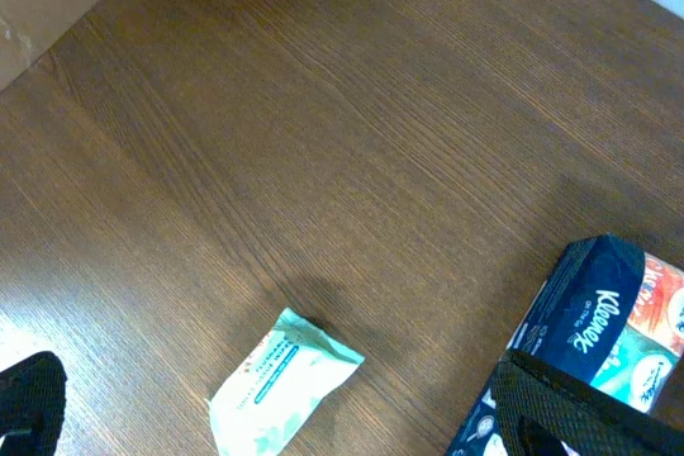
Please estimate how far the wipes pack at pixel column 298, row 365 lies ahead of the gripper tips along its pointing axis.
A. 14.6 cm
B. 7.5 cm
A. 14.6 cm

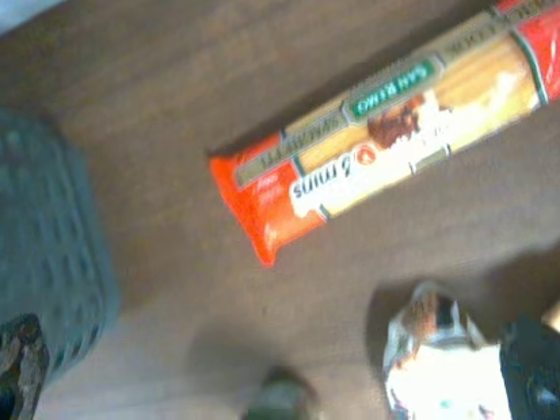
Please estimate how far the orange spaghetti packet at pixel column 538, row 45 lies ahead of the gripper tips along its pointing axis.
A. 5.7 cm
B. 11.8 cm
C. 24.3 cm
C. 24.3 cm

